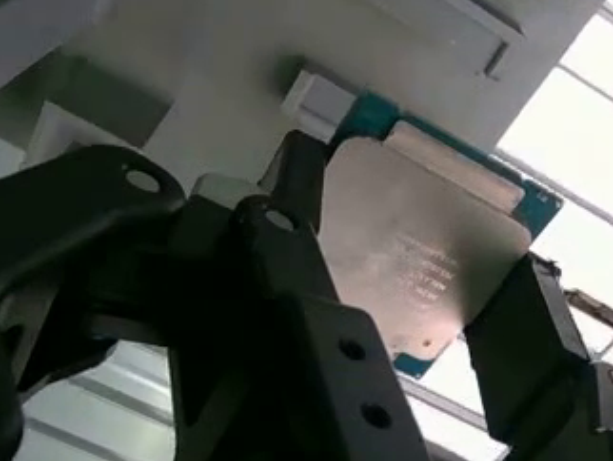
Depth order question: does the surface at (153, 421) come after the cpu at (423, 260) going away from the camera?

Yes.

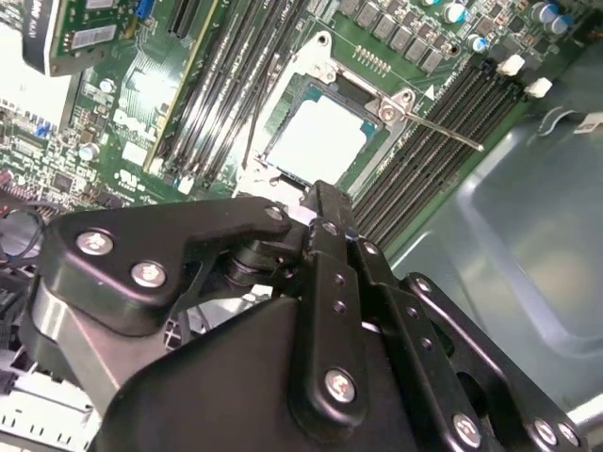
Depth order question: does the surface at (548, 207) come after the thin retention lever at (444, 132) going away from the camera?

No.

